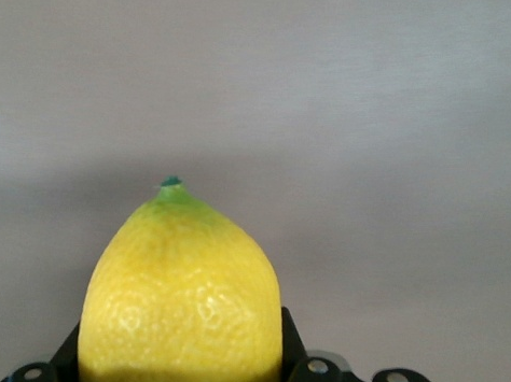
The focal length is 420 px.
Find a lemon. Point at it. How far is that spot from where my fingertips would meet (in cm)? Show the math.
Where the fingertips would meet: pixel (187, 323), depth ≈ 16.4 cm
Lemon: pixel (180, 334), depth ≈ 10.2 cm
Ahead = object depth - fingertip depth = 10.2 - 16.4 = -6.2 cm
Right of the fingertips ≈ 0.2 cm
Down from the fingertips ≈ -2.0 cm
Total distance = √(ahead² + right² + down²) = √((-6.2)² + 0.2² + (-2.0)²) = 6.5 cm
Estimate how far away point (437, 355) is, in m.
0.250
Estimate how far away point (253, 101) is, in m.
0.242
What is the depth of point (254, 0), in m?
0.235
